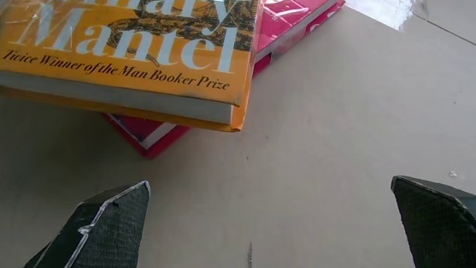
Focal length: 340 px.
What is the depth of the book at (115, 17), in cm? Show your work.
Physical size ~ 15.6 cm
Edges: (9, 0), (256, 41)
Size in pixels = sqrt((256 - 9)**2 + (41 - 0)**2) = 250 px
Distance = focal length * physical size / size in pixels = 340 * 15.6 / 250 = 21.2 cm
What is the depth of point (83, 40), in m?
0.191
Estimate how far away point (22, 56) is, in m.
0.185
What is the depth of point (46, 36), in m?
0.192
